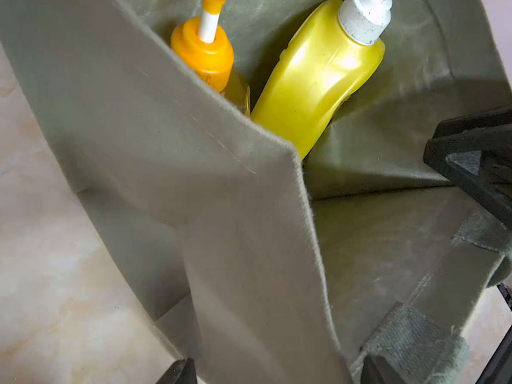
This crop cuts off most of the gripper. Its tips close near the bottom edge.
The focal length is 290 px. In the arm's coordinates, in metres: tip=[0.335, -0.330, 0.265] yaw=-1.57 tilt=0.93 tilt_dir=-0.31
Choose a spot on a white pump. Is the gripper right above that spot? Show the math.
White pump: at (365, 7)
Going straight down, the gripper lands at: (185, 354)
Gap right in the image ≈ 0.067 m
Gap up in the image ≈ 0.210 m
Image right, in the arm's axes = (cos(yaw), sin(yaw)) = (cos(-1.57), sin(-1.57)) = (0.001, -1.000)
Image up, in the arm's axes = (-sin(yaw), cos(yaw)) = (1.000, 0.001)
Move = gap right × image right + gap up × image up = 0.067 × (0.001, -1.000) + 0.210 × (1.000, 0.001) = (0.210, -0.067) m
Target = tip + move = (0.335, -0.330) + (0.210, -0.067) = (0.545, -0.397) m
Distance to move = √(0.210² + (-0.067)²) = 0.220 m
Lined up (within 0.02 m)? 0.220 ≥ 0.02, so no
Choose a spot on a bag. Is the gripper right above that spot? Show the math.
Bag: at (155, 115)
Going straight down, the gripper lands at: (185, 354)
Gap right in the image ≈ -0.048 m
Gap up in the image ≈ 0.071 m
Image right, in the arm's axes = (cos(yaw), sin(yaw)) = (cos(-1.57), sin(-1.57)) = (0.001, -1.000)
Image up, in the arm's axes = (-sin(yaw), cos(yaw)) = (1.000, 0.001)
Move = gap right × image right + gap up × image up = -0.048 × (0.001, -1.000) + 0.071 × (1.000, 0.001) = (0.071, 0.048) m
Target = tip + move = (0.335, -0.330) + (0.071, 0.048) = (0.406, -0.282) m
Distance to move = √(0.071² + 0.048²) = 0.086 m
Lined up (within 0.02 m)? 0.086 ≥ 0.02, so no
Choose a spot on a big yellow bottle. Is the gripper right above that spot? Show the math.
Big yellow bottle: at (331, 58)
Going straight down, the gripper lands at: (185, 354)
Gap right in the image ≈ 0.062 m
Gap up in the image ≈ 0.202 m
Image right, in the arm's axes = (cos(yaw), sin(yaw)) = (cos(-1.57), sin(-1.57)) = (0.001, -1.000)
Image up, in the arm's axes = (-sin(yaw), cos(yaw)) = (1.000, 0.001)
Move = gap right × image right + gap up × image up = 0.062 × (0.001, -1.000) + 0.202 × (1.000, 0.001) = (0.202, -0.062) m
Target = tip + move = (0.335, -0.330) + (0.202, -0.062) = (0.537, -0.392) m
Distance to move = √(0.202² + (-0.062)²) = 0.211 m
Lined up (within 0.02 m)? 0.211 ≥ 0.02, so no
